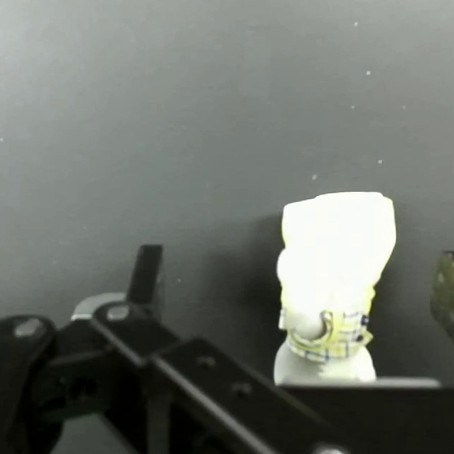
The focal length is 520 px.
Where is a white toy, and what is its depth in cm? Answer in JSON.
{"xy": [337, 256], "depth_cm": 17.4}
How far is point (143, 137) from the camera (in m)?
0.191
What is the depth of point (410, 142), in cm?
19.0
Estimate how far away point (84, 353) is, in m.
0.112
